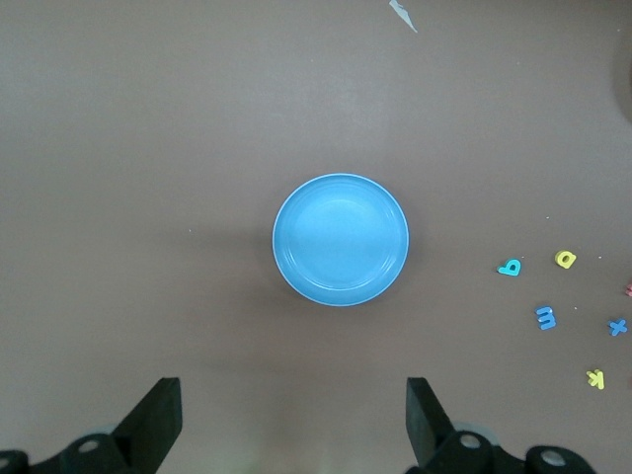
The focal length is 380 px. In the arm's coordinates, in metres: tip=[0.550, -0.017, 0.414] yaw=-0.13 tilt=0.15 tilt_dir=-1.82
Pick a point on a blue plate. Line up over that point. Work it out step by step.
Blue plate: pixel (341, 229)
Going straight down, the gripper lands at: (316, 217)
Offset right in the image ~ 0.036 m
Offset up in the image ~ -0.018 m
Image right, in the arm's axes = (cos(yaw), sin(yaw)) = (cos(-0.13), sin(-0.13)) = (0.992, -0.130)
Image up, in the arm's axes = (-sin(yaw), cos(yaw)) = (0.130, 0.992)
Move = offset right * image right + offset up * image up = 0.036 * (0.992, -0.130) + (-0.018) * (0.130, 0.992) = (0.033, -0.023) m
Target = tip + move = (0.550, -0.017) + (0.033, -0.023) = (0.583, -0.040) m
Length of the move = sqrt(0.033**2 + (-0.023)**2) = 0.040 m
Lined up to begin with (within 0.02 m)? 0.040 >= 0.02, so no
